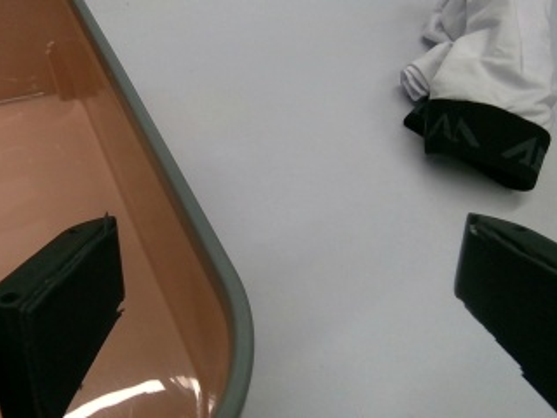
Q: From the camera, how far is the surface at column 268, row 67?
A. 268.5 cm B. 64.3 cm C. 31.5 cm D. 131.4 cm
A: C
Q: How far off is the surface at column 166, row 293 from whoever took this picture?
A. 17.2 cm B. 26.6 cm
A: A
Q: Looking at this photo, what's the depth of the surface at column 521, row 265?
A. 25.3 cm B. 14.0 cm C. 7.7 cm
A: C
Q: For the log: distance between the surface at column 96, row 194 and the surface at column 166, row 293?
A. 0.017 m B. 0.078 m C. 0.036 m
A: B
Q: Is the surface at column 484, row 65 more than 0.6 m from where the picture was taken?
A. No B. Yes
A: A
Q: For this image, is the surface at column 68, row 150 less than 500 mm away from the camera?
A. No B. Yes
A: B
